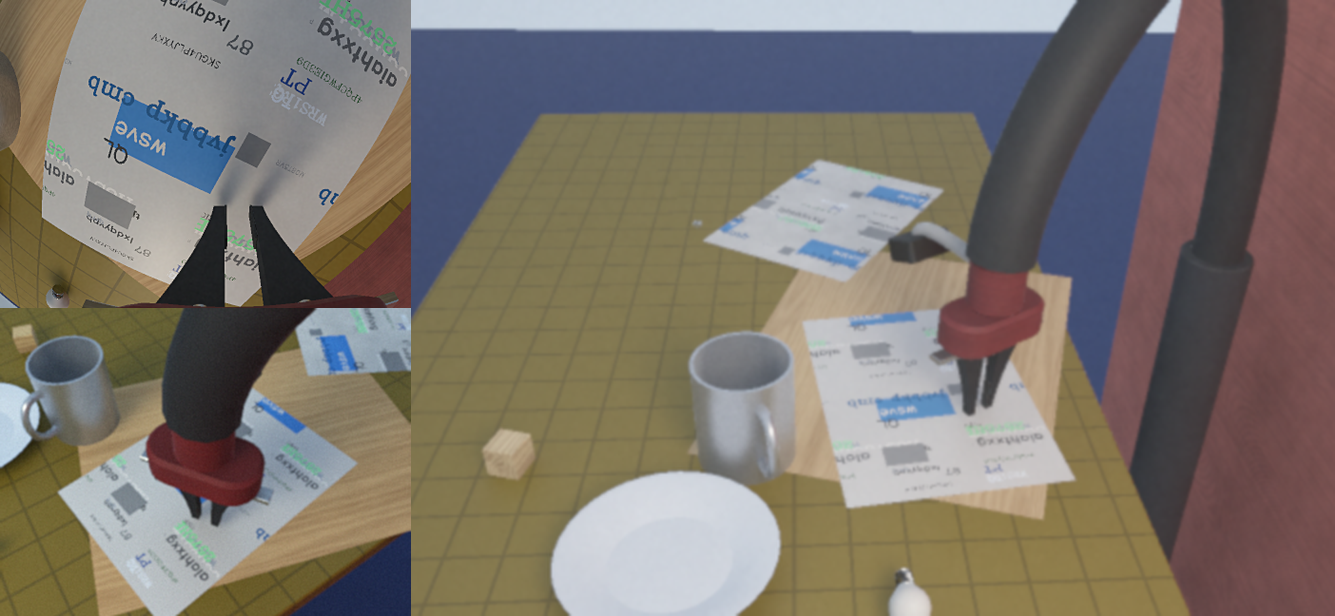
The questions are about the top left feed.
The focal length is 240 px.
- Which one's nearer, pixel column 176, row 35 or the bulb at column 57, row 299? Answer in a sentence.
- Between pixel column 176, row 35 and the bulb at column 57, row 299, the one closer to the camera is pixel column 176, row 35.
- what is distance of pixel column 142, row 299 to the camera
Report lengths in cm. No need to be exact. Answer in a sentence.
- The distance from the camera to pixel column 142, row 299 is 21 cm.
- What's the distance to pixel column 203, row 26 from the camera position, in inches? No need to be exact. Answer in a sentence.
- Pixel column 203, row 26 is at a depth of 5 in.
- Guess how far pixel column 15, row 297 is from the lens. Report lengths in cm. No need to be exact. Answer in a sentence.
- Pixel column 15, row 297 sits 29 cm from the camera.
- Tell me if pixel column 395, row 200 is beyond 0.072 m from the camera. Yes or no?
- Yes.
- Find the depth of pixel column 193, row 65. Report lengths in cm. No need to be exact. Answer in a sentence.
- Measured from the camera, pixel column 193, row 65 is 13 cm away.
